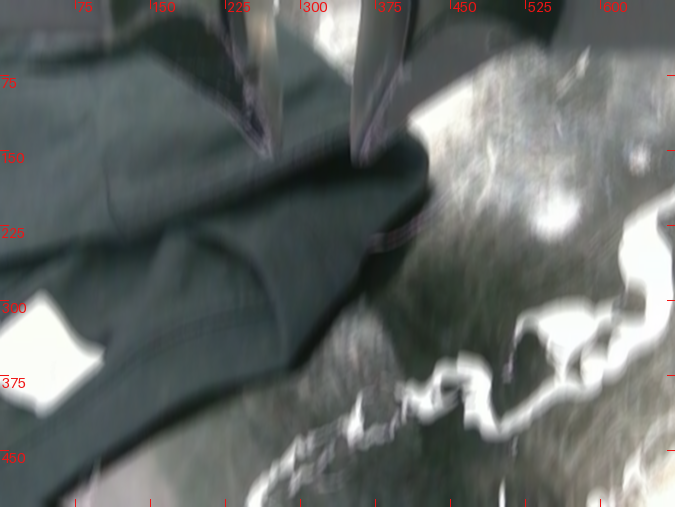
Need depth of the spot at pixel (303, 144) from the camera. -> 166 mm
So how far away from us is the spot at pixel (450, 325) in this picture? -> 155 mm
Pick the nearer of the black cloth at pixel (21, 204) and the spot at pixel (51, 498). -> the spot at pixel (51, 498)
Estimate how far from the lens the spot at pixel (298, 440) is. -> 155 mm
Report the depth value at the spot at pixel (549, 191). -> 162 mm
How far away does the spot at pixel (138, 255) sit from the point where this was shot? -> 191 mm
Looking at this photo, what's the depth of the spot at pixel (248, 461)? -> 157 mm
